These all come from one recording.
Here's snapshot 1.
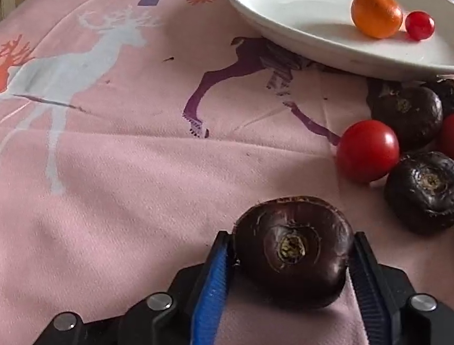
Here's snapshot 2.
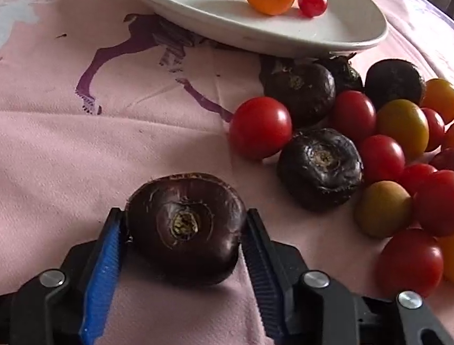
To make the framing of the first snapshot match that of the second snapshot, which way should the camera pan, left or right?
Right
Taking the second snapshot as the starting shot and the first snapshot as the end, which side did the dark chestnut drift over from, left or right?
Left
